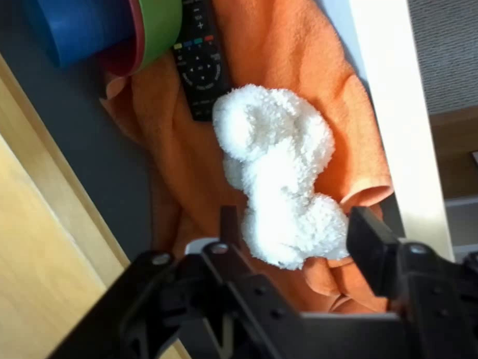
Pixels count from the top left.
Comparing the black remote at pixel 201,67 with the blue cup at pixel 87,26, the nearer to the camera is the blue cup.
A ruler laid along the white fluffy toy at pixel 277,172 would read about 15.4cm.
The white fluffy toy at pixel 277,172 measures 9.0cm across.
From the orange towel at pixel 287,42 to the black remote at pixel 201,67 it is 8.1cm.
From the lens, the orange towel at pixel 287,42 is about 34.3cm away.
